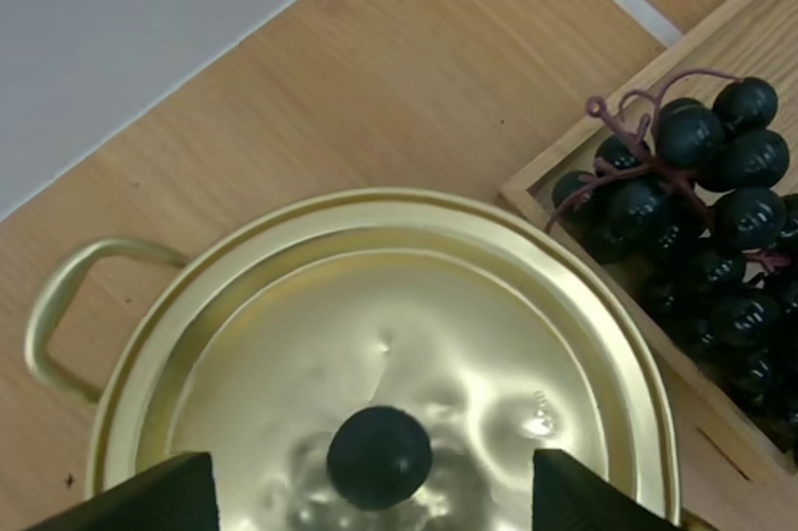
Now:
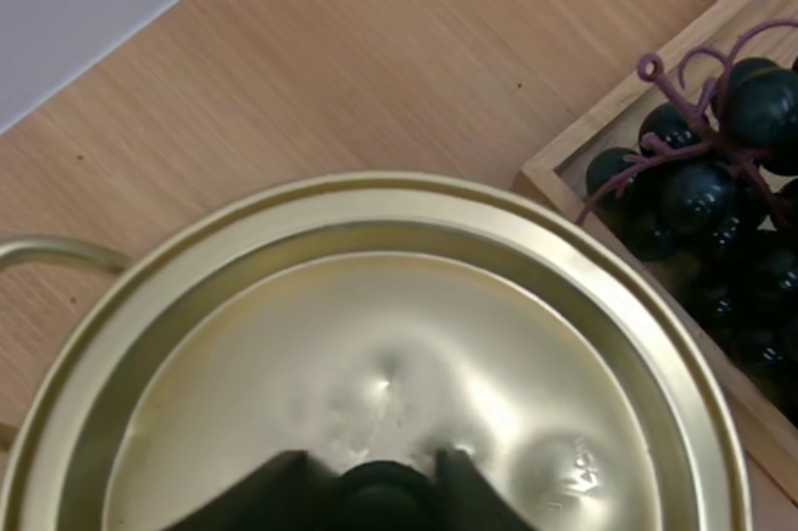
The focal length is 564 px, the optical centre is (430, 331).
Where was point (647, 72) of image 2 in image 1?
[594, 110]
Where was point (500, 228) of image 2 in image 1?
[473, 230]
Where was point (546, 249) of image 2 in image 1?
[509, 246]
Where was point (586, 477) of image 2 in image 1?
[545, 424]
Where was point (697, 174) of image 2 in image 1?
[636, 190]
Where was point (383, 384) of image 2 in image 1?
[384, 352]
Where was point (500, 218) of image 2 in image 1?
[478, 223]
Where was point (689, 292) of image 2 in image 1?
[643, 289]
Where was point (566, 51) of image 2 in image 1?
[542, 93]
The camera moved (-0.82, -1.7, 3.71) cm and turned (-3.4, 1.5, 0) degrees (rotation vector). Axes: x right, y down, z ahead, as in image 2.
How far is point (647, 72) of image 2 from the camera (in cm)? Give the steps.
Same point in image 1: (594, 110)
Lens distortion: small
Corrected for the turn = (594, 110) rotated by (3.4, -1.5, 0) degrees = (582, 72)
Shift in x = 582 - 647 = -65 px
Pixels from centre = 582 - 430 = 152 px
Depth = (focal length * move right - pixels from centre * move ahead) / shift = (564 * (-0.82) - 152 * 3.71) / (-65) = (-462.48 - 563.92) / (-65) = -1026.4 / (-65) = 15.8 cm
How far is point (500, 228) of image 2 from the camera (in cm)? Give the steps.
Same point in image 1: (473, 230)
Lens distortion: small
Corrected for the turn = (473, 230) rotated by (3.4, -1.5, 0) degrees = (459, 195)
Shift in x = 459 - 500 = -41 px
Pixels from centre = 459 - 430 = 29 px
Depth = (focal length * move right - pixels from centre * move ahead) / shift = (564 * (-0.82) - 29 * 3.71) / (-41) = (-462.48 - 107.59) / (-41) = -570.07 / (-41) = 13.9 cm
